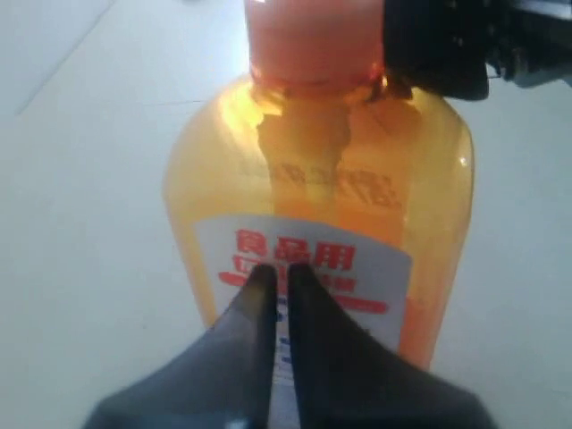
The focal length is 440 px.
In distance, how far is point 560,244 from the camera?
362mm

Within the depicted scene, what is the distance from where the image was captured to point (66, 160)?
1.572 feet

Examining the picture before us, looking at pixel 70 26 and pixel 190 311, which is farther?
pixel 70 26

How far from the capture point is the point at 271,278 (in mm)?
106

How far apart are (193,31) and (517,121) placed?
0.51 metres

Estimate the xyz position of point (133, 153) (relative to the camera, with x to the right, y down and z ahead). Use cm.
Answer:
(-16.5, -4.5, 48.4)

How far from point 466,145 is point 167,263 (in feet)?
1.03

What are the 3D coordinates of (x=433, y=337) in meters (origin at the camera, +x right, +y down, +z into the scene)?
(0.103, 0.098, 0.304)

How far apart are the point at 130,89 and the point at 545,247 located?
51.2cm

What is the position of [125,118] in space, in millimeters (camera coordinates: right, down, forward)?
(-193, -93, 539)

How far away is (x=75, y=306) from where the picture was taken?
13.24 inches

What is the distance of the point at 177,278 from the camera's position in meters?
0.35

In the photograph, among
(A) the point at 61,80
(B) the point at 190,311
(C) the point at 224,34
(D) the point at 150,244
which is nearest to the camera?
(B) the point at 190,311

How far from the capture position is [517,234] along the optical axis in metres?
0.37

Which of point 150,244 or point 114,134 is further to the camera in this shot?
point 114,134

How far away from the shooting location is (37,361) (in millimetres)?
304

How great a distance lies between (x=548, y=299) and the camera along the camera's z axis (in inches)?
12.73

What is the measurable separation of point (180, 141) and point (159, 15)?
41.1 cm

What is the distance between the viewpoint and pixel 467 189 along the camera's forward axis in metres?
0.41

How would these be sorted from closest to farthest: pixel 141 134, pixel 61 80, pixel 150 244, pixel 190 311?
pixel 190 311 → pixel 150 244 → pixel 141 134 → pixel 61 80

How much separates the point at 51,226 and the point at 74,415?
0.19 m

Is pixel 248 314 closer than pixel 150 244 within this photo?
Yes

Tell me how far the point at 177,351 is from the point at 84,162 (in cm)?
26.3
